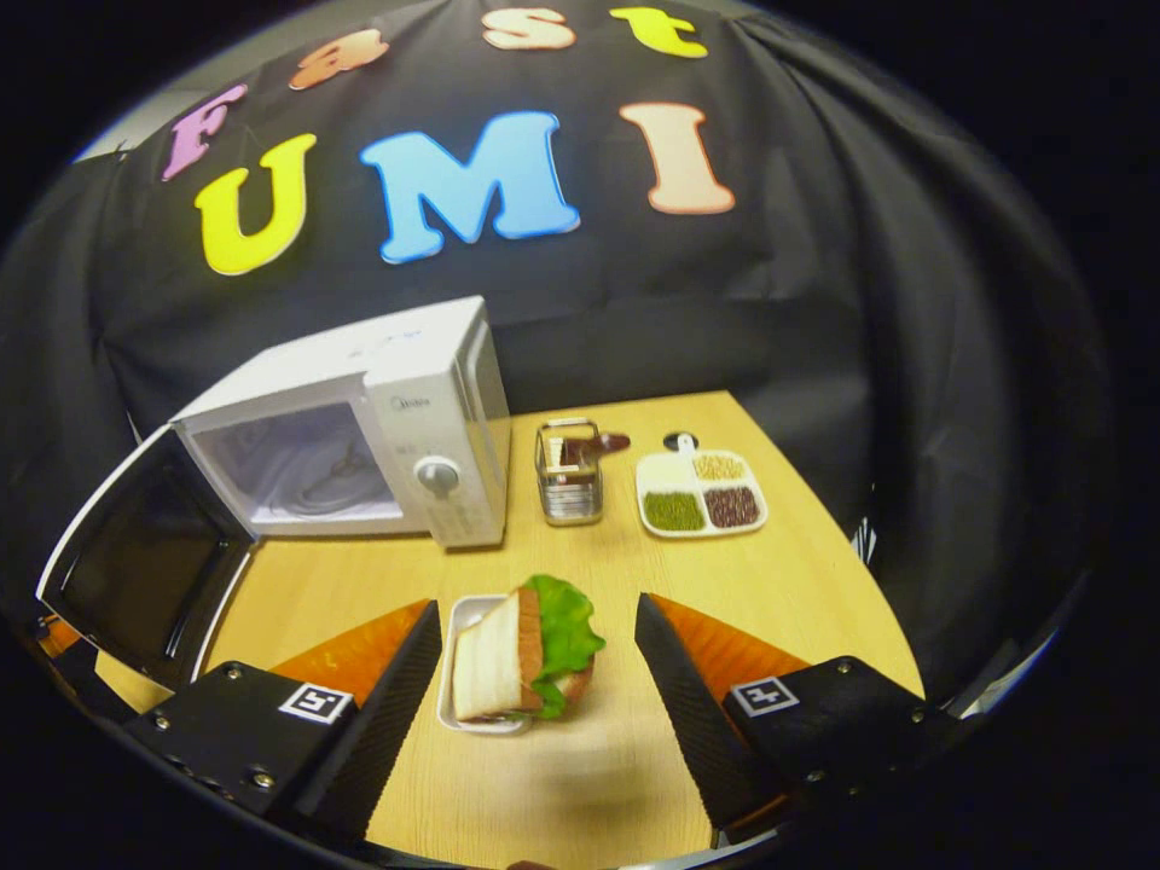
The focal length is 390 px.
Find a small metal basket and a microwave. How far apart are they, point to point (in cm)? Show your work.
Small metal basket: at (569, 481), depth ≈ 41.8 cm
Microwave: at (236, 469), depth ≈ 42.0 cm
Offset in the image plane ≈ 45.4 cm
Depth offset = 42.0 − 41.8 = 0.2 cm
Straight-line distance = √(offset in the image plane² + depth offset²) = √(45.4² + 0.2²) = 45.4 cm
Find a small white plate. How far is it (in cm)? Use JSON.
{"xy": [473, 605], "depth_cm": 33.6}
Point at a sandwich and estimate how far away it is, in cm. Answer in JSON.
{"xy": [526, 650], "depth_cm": 21.8}
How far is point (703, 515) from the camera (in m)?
0.410
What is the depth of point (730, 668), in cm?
8.0
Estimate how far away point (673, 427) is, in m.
0.597
